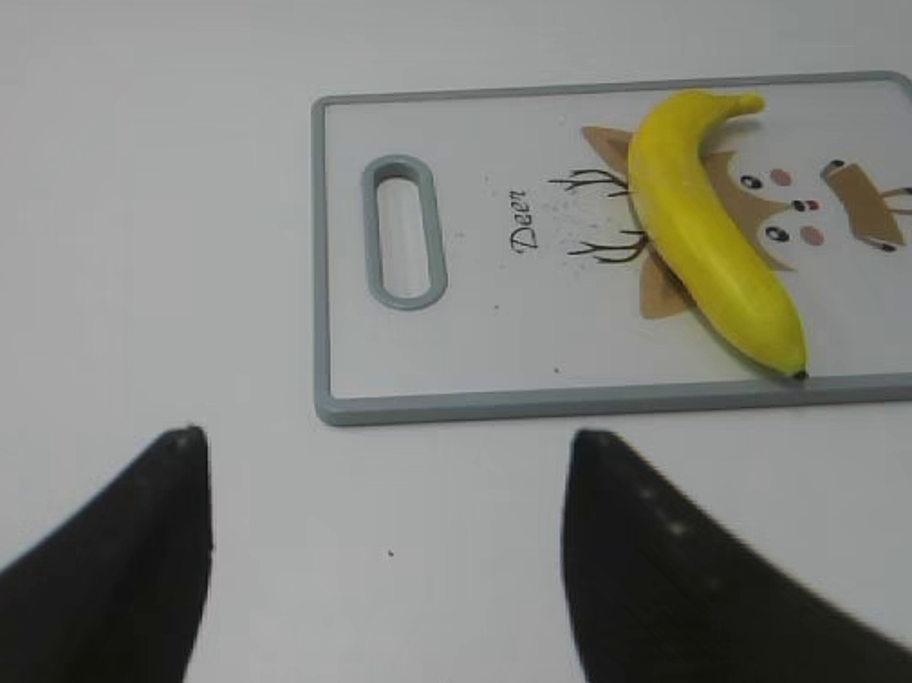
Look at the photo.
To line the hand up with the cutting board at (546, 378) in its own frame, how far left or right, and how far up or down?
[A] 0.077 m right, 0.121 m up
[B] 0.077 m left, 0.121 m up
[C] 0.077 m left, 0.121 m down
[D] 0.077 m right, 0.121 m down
[D] 0.077 m right, 0.121 m down
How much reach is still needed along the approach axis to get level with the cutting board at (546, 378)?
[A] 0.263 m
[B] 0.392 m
[A] 0.263 m
